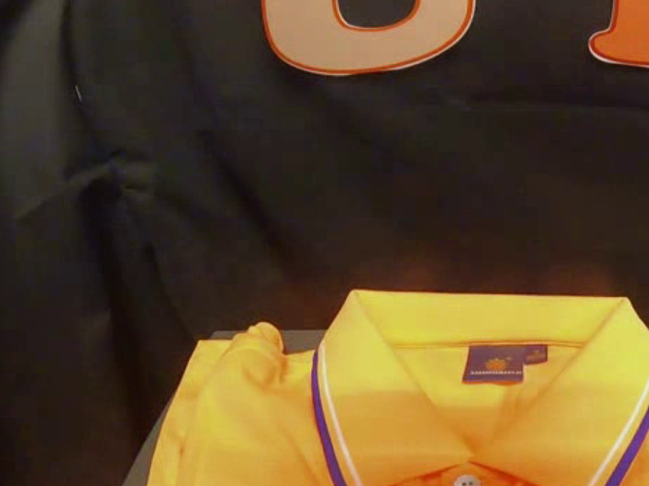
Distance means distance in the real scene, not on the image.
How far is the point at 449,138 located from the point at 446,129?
1.5 centimetres

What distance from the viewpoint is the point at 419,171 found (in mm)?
633

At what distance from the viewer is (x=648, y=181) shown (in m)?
0.52

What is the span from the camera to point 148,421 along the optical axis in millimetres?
723

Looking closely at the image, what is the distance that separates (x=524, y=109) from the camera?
1.777ft

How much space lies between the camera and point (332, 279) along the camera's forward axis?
0.77 meters

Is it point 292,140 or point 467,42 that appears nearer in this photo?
point 467,42

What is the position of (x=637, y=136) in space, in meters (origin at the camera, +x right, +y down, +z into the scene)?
(0.401, -0.199, 0.497)

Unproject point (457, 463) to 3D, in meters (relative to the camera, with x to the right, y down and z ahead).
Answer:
(0.045, 0.092, 0.139)

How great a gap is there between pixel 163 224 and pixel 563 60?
662 mm

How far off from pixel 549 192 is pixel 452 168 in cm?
14.4

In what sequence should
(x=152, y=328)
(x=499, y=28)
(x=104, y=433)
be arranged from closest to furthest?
(x=499, y=28)
(x=104, y=433)
(x=152, y=328)

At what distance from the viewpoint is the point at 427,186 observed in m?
0.64

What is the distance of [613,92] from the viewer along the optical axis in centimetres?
48.4

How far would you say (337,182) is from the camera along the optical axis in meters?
0.68

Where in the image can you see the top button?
(467, 485)

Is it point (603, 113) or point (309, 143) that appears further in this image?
point (309, 143)

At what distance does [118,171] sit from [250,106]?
9.51 inches
